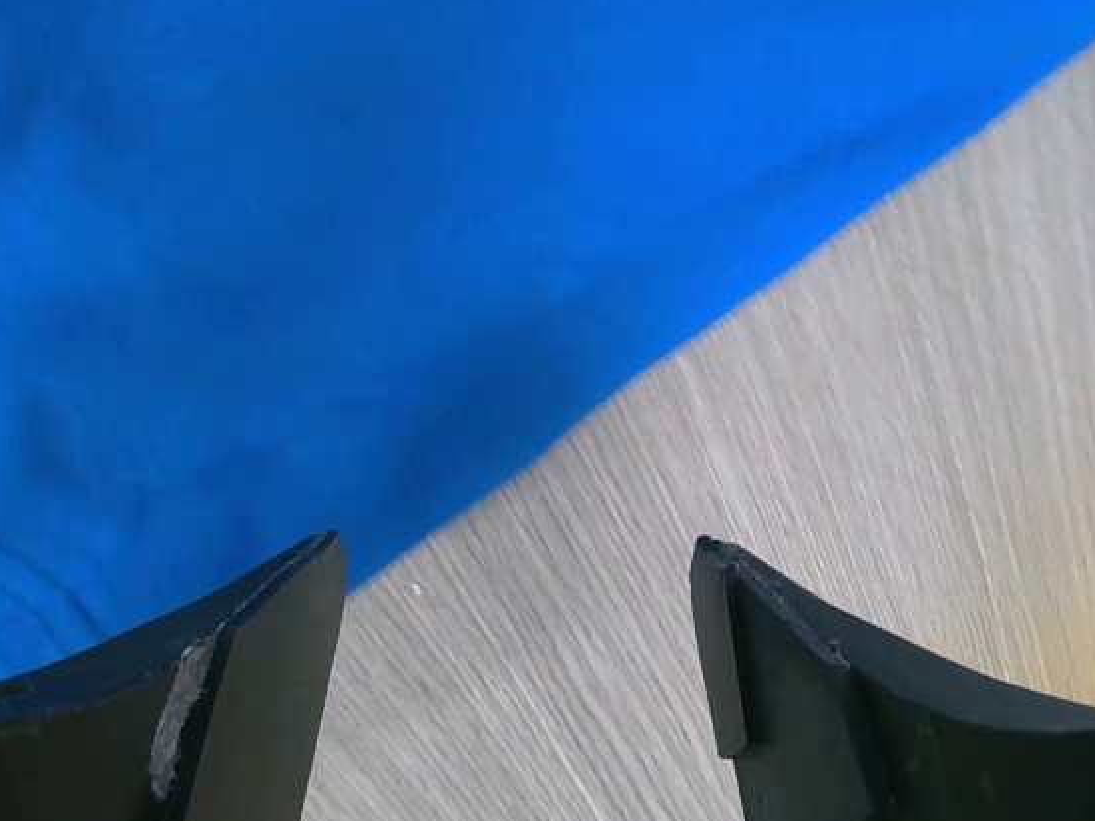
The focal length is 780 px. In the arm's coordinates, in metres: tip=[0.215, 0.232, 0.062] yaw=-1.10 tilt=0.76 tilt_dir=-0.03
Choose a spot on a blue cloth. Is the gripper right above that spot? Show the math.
Blue cloth: at (263, 268)
Spot straight below the gripper: (444, 501)
Offset right in the picture ~ -0.039 m
Offset up in the picture ~ 0.054 m
Picture right, in the arm's axes = (cos(yaw), sin(yaw)) = (cos(-1.10), sin(-1.10)) = (0.454, -0.891)
Picture up, in the arm's axes = (-sin(yaw), cos(yaw)) = (0.891, 0.454)
Move = offset right * picture right + offset up * picture up = -0.039 * (0.454, -0.891) + 0.054 * (0.891, 0.454) = (0.030, 0.059) m
New position = tip + move = (0.215, 0.232) + (0.030, 0.059) = (0.245, 0.291) m
Length of the move = sqrt(0.030**2 + 0.059**2) = 0.066 m
Lined up (within 0.02 m)? 0.066 >= 0.02, so no
